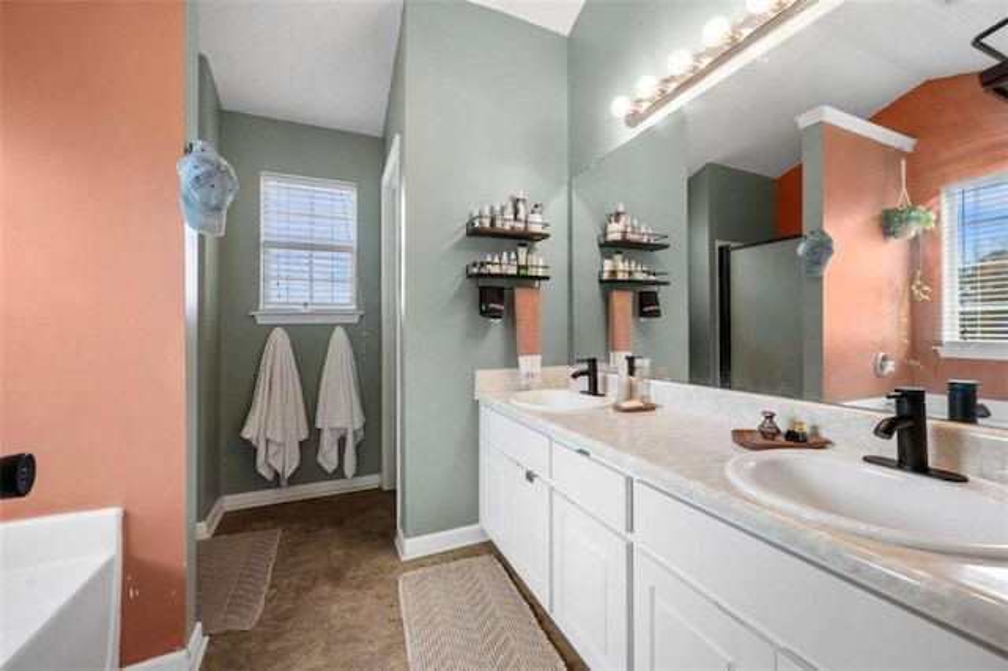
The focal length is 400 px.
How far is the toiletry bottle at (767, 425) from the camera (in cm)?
116.8
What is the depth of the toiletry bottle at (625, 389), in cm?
183.3
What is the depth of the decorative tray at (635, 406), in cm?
163.7
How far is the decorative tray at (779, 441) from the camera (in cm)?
110.8
